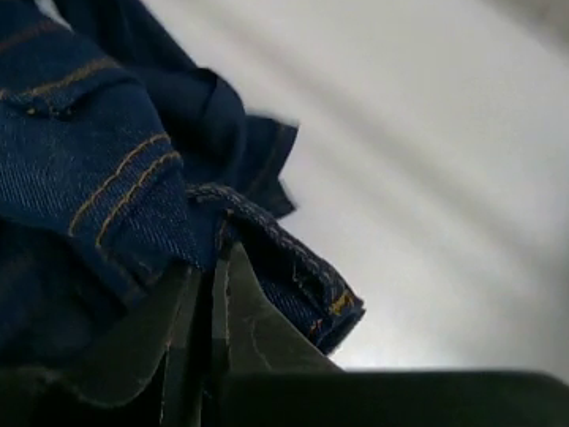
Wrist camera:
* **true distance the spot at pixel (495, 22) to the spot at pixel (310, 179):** 26.3 centimetres
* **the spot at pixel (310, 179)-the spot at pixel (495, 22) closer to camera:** the spot at pixel (310, 179)
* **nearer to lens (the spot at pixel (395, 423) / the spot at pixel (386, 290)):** the spot at pixel (395, 423)
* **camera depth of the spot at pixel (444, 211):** 53.0 centimetres
